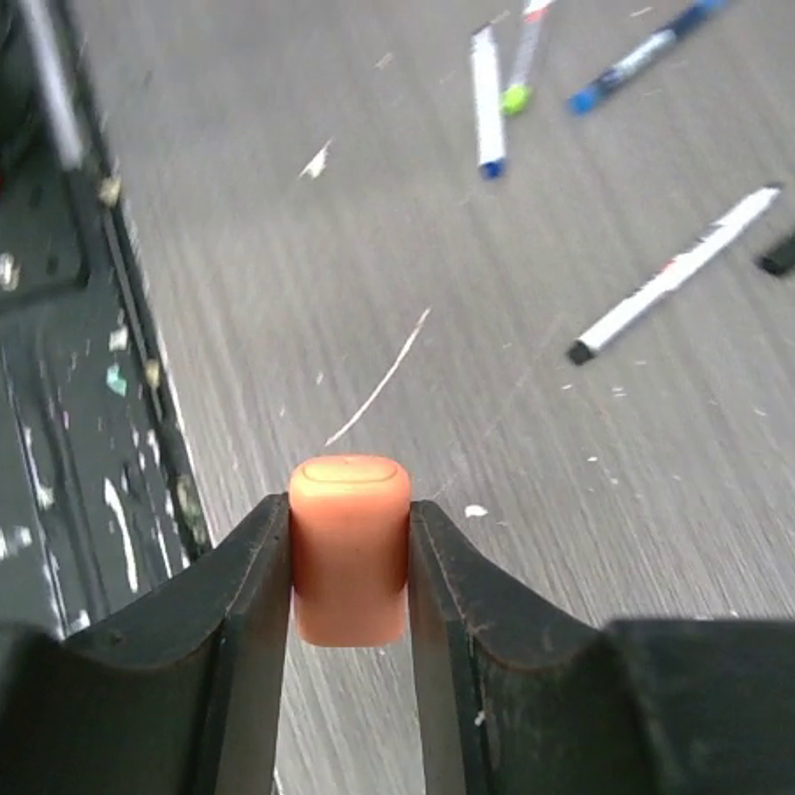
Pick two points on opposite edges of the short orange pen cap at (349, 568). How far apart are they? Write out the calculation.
True size ≈ 4.0 cm
Edges: (349, 454), (349, 646)
Size in pixels = 646 - 454 = 192 px
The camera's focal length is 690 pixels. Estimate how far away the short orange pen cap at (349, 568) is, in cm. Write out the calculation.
Distance = focal length · true size / size in pixels = 690 · 4.0 / 192 = 14.4 cm
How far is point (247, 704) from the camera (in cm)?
8.2
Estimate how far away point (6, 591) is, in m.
0.31
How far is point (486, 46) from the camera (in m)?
0.35
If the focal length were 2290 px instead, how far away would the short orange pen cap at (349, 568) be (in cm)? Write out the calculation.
Distance = focal length · true size / size in pixels = 2290 · 4.0 / 192 = 47.7 cm
